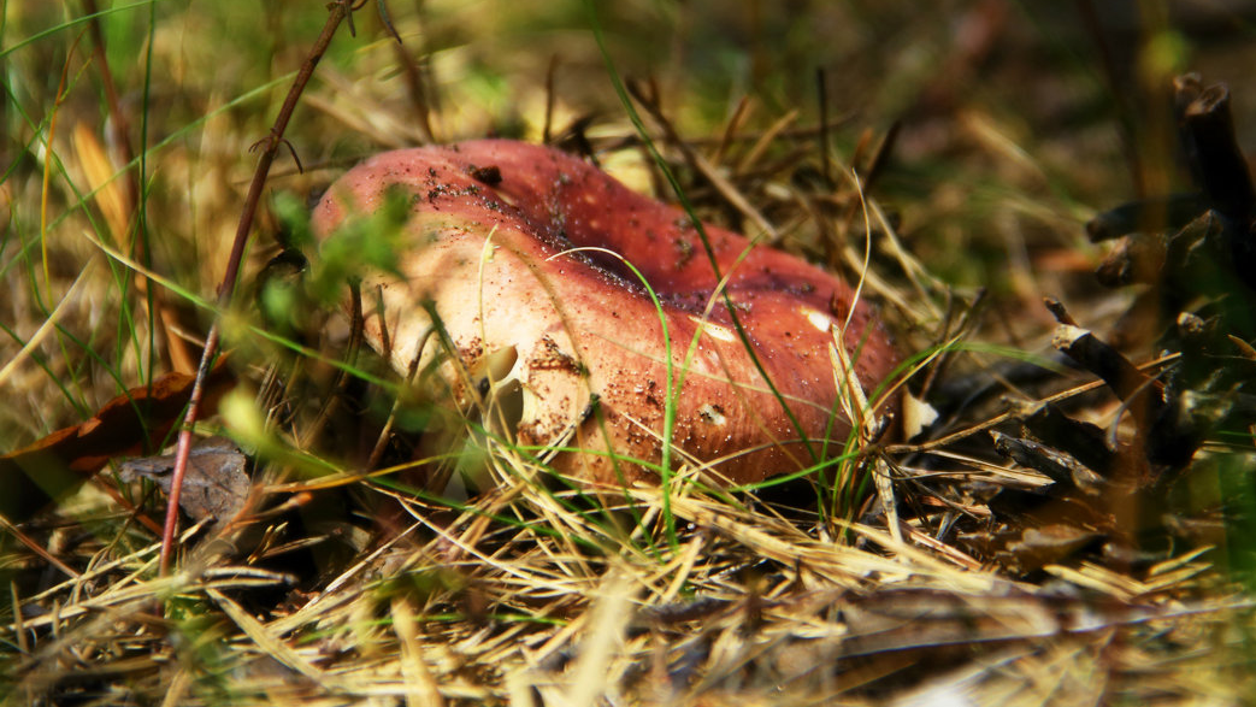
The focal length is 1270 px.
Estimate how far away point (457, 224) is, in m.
0.165
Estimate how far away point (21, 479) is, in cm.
16.1
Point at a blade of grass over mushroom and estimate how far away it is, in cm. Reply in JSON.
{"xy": [680, 193], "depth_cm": 15.1}
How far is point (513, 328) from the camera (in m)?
0.156
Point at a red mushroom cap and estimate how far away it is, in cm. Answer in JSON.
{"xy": [603, 323], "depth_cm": 15.9}
